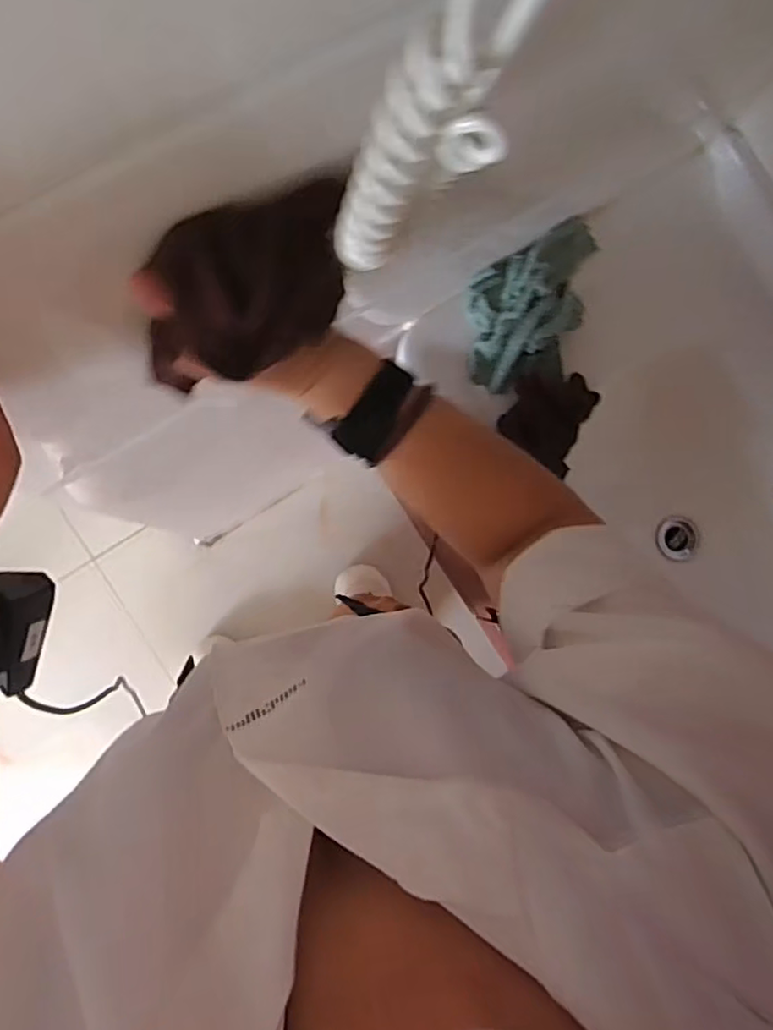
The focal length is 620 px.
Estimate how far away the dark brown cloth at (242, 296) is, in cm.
33.1
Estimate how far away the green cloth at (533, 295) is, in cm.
67.7
